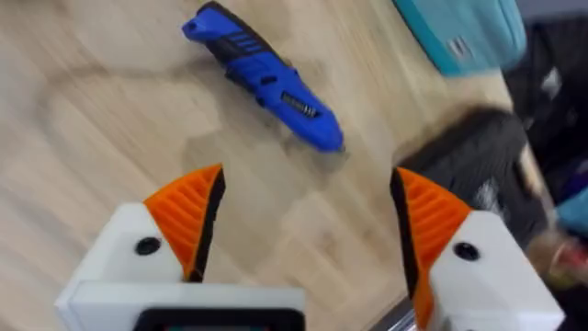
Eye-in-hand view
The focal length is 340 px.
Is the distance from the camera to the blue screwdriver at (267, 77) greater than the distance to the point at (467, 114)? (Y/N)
N

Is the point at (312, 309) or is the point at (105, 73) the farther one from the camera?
The point at (312, 309) is more distant.

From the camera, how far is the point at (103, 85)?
Around 13.0 inches.

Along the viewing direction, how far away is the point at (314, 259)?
The camera is 18.2 inches from the point at (314, 259).

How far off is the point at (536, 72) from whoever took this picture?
About 54.7 inches.

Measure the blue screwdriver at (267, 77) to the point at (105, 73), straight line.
Approximately 6.2 inches.

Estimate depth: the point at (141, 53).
13.0 inches.

